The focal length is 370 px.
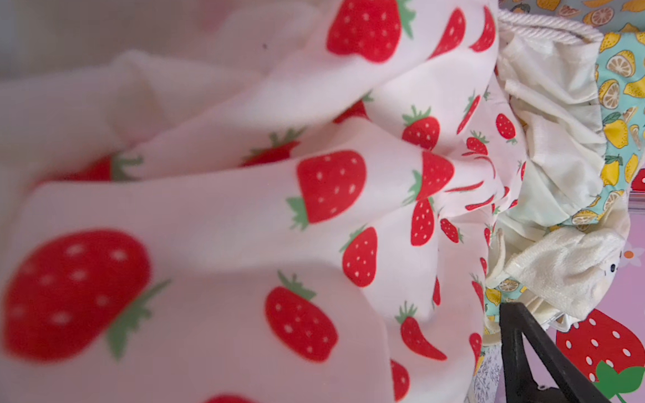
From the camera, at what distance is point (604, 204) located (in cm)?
25.9

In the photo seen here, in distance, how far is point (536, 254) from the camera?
0.29 m

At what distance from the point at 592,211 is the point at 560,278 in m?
0.06

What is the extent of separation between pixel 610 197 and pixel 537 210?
55 mm

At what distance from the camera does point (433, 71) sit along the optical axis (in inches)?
4.63

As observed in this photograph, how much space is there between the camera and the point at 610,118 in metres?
0.24

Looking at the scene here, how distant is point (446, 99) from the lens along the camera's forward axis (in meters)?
0.13

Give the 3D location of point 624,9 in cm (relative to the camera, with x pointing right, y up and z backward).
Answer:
(21.2, 12.7, -23.2)

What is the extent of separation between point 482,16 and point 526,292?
0.896 feet

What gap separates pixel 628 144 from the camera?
0.791ft

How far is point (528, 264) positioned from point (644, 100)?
14.8cm

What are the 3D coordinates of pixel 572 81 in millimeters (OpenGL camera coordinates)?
(176, 79, -237)

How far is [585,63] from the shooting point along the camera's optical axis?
0.23 m

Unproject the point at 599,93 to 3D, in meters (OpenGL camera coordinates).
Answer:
(0.199, 0.073, -0.238)

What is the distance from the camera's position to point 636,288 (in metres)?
0.65

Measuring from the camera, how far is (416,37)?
99 millimetres
